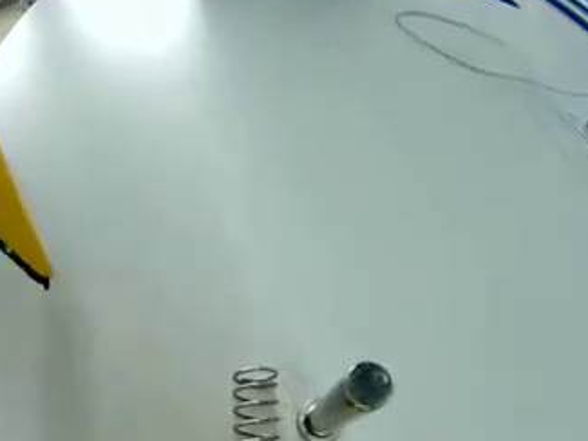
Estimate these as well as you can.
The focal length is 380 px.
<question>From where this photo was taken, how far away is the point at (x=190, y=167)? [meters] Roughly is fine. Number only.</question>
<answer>0.19</answer>
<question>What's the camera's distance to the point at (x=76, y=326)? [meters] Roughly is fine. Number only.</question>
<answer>0.13</answer>
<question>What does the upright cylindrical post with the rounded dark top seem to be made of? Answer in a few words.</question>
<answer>Shiny metal</answer>
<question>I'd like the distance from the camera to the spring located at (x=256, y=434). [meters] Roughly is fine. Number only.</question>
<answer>0.11</answer>
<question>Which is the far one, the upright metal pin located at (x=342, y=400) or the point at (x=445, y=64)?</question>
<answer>point at (x=445, y=64)</answer>
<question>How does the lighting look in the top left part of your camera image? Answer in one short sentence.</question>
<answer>There is a bright, washed-out glare on the surface there.</answer>
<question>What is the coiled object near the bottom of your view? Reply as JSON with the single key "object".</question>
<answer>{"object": "spring"}</answer>
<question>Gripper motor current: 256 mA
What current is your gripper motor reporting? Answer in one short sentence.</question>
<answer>My gripper motor is reporting 256 mA.</answer>
